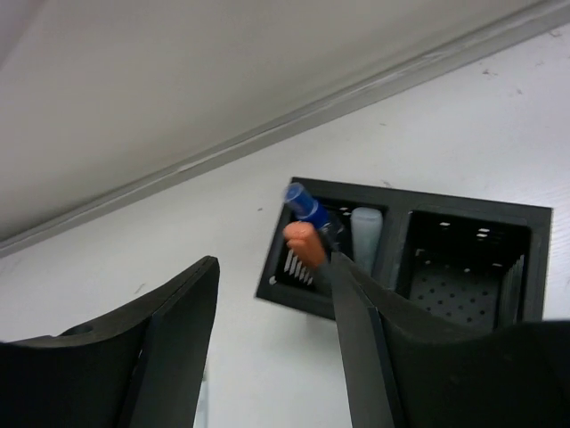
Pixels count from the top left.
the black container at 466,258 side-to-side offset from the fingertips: 170 millimeters to the right.
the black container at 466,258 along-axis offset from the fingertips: 95 millimeters.
